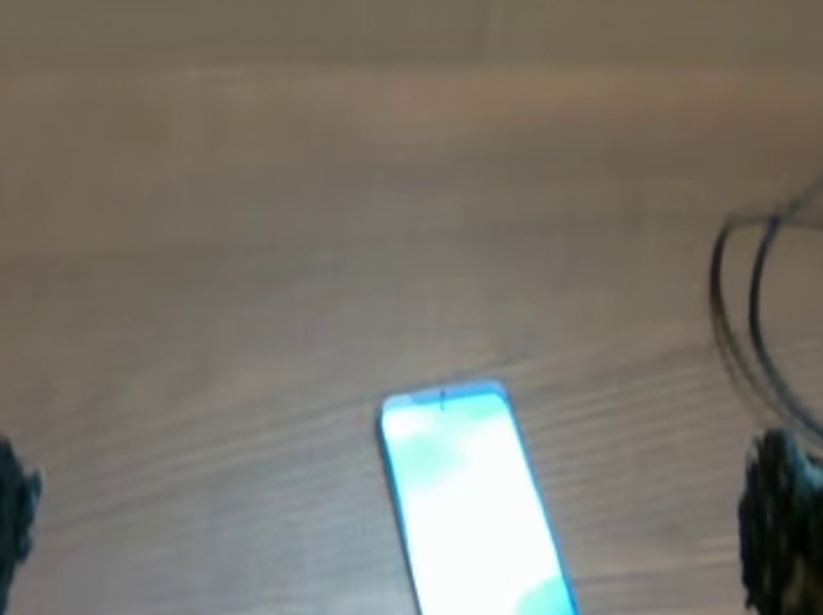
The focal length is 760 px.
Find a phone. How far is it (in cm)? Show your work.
Location: (490, 576)
Edges: (403, 533), (539, 500)
Span in pixels = sqrt((539 - 403)^2 + (533 - 500)^2) = 140 px
Actual span: about 7.4 cm
Distance = focal length * actual span / span in pixels = 760 * 7.4 / 140 = 40.2 cm
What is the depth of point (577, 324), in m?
0.478
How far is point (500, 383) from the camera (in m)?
0.447
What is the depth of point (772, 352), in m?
0.487
